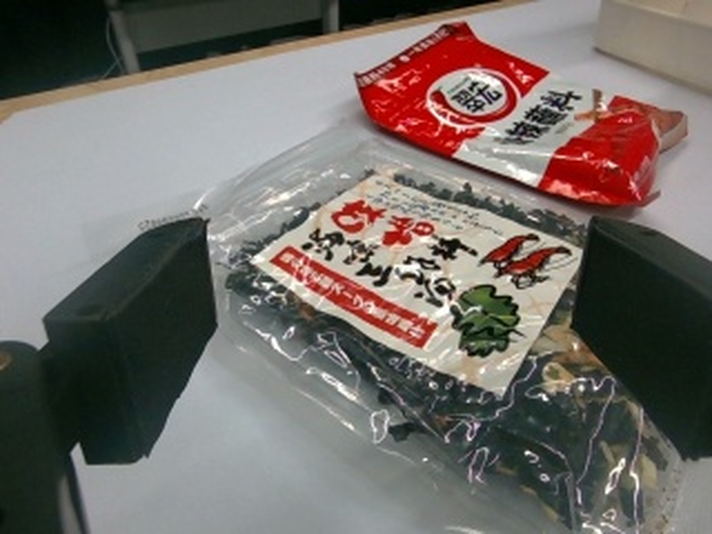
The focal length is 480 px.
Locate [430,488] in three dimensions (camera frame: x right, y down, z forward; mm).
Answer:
(24, 72, 155)

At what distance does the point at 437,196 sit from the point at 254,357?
0.131m

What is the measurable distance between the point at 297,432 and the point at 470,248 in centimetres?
11.1

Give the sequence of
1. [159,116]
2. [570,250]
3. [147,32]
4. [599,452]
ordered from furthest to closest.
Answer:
[147,32]
[159,116]
[570,250]
[599,452]

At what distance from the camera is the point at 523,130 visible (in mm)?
338

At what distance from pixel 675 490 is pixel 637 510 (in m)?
0.018

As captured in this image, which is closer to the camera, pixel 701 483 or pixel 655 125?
pixel 701 483

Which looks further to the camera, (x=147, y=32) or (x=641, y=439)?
(x=147, y=32)

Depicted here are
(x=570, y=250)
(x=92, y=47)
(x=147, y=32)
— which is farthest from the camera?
(x=92, y=47)

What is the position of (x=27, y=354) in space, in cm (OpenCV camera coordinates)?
(-4.5, 1.2, 6.7)

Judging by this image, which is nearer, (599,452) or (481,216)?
(599,452)

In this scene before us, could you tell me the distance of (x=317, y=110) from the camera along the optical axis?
36.8cm

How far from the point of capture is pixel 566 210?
0.281m

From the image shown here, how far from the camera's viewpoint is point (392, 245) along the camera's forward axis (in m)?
0.222

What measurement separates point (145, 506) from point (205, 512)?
0.065 feet

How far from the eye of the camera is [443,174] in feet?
0.925

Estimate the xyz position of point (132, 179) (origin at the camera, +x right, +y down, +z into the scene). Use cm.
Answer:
(-13.7, -5.4, 29.7)

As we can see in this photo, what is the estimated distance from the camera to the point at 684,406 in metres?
0.078

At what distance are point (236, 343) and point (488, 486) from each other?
108 millimetres

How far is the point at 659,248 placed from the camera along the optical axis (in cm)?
8.8

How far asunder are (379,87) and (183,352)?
30.4 cm

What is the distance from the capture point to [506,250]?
21.9 centimetres

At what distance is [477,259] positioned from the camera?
0.699 feet
